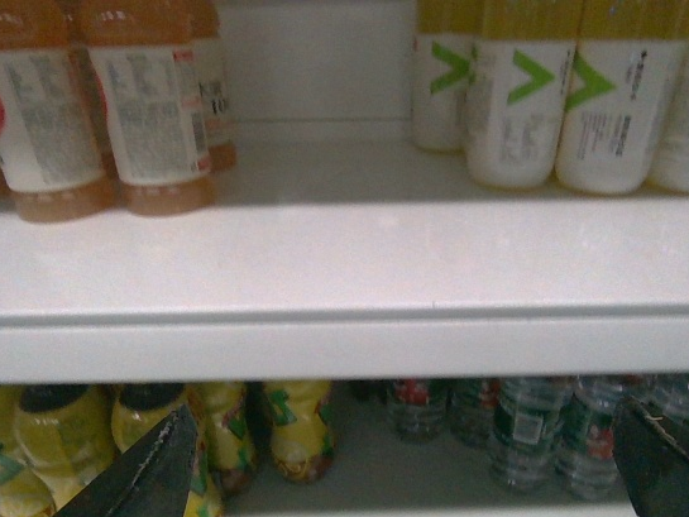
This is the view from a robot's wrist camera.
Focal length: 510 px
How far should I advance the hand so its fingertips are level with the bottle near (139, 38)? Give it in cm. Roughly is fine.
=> approximately 28 centimetres
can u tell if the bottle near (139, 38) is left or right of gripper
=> left
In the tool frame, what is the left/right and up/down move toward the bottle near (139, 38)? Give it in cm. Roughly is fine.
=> left by 14 centimetres / up by 6 centimetres
